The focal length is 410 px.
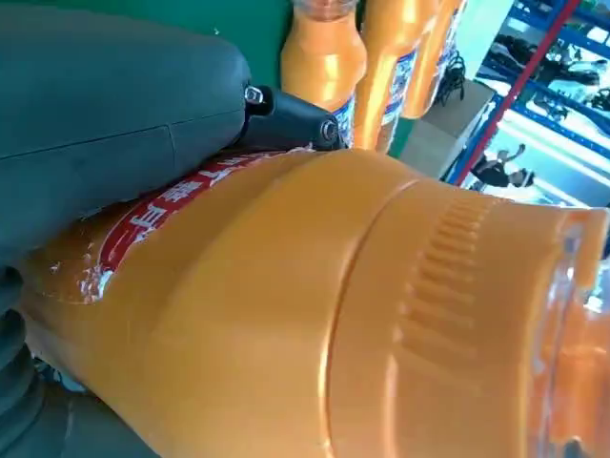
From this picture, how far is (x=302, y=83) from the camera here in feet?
1.13

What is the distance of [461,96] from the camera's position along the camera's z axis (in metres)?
0.91

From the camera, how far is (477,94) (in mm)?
931

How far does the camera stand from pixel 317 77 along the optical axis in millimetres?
337

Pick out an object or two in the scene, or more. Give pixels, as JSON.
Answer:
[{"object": "bottle", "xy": [318, 316]}]
